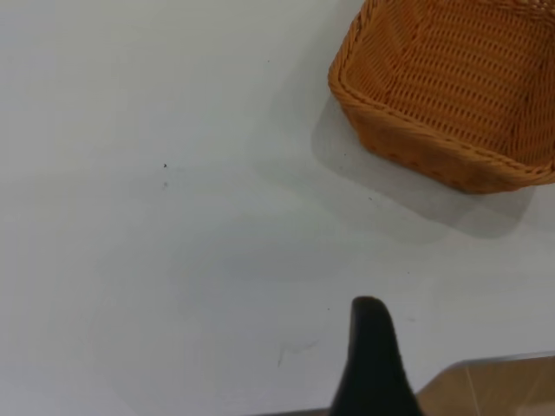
<question>Checking: how far is pixel (464, 327) from the basket located at (451, 95), in centimeters? Roughly is fine.</question>
<answer>23 centimeters.</answer>
<question>Check whether the distance from the camera to pixel (154, 272) is below 70 centimeters. (Y/N)</question>
<answer>Y.</answer>
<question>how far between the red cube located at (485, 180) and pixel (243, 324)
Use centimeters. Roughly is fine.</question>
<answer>Red cube not visible.</answer>
